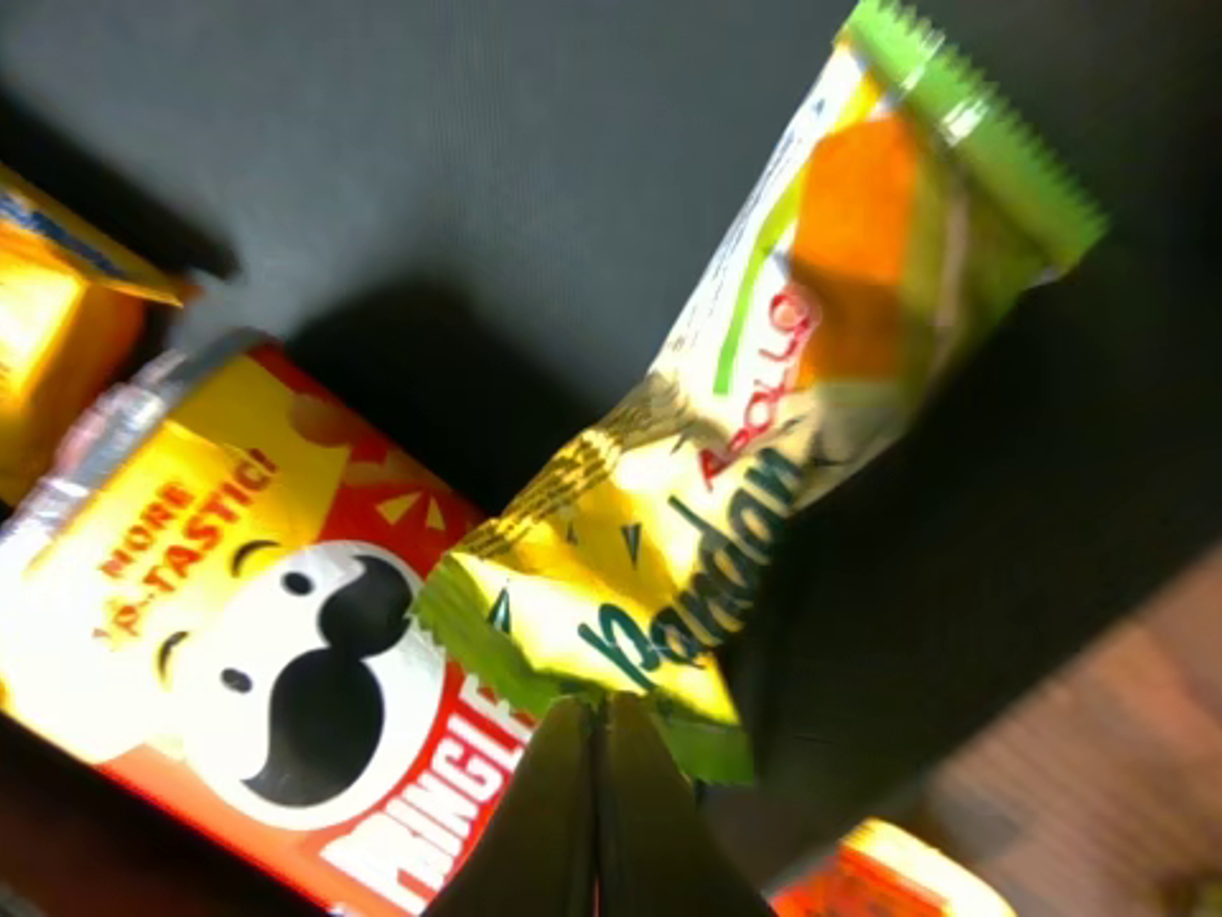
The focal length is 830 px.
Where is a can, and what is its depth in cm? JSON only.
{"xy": [174, 622], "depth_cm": 10.3}
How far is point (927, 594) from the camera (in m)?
0.119
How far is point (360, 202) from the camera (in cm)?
15.2
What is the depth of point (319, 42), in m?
0.143
